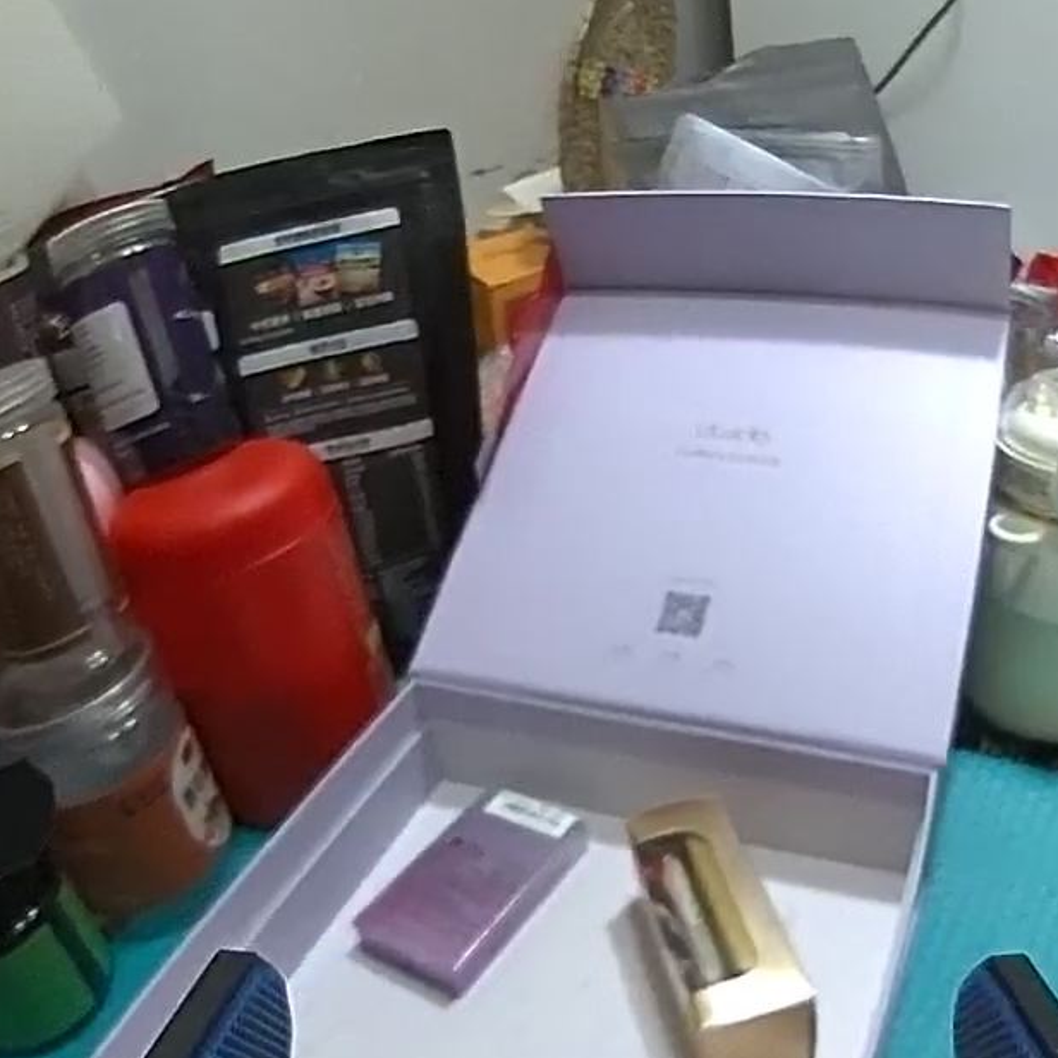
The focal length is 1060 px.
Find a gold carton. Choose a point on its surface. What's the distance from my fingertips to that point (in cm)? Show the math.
Where the fingertips would meet: pixel (632, 967), depth ≈ 12.9 cm
Gold carton: pixel (744, 1003), depth ≈ 30.9 cm
Ahead = object depth - fingertip depth = 30.9 - 12.9 = 18.0 cm
Right of the fingertips ≈ 3.6 cm
Down from the fingertips ≈ 6.3 cm
Distance = √(ahead² + right² + down²) = √(18.0² + 3.6² + 6.3²) = 19.4 cm
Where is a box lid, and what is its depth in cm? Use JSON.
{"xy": [734, 500], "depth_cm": 43.6}
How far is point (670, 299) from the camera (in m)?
0.497
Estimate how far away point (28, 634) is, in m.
0.356
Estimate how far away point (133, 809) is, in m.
0.379
